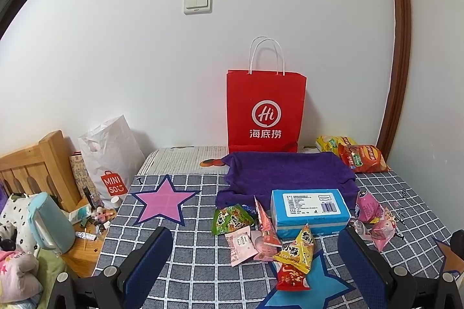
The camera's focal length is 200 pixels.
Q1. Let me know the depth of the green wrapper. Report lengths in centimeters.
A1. 37.9

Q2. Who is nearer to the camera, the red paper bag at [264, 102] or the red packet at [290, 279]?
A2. red packet

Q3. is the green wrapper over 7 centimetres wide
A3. no

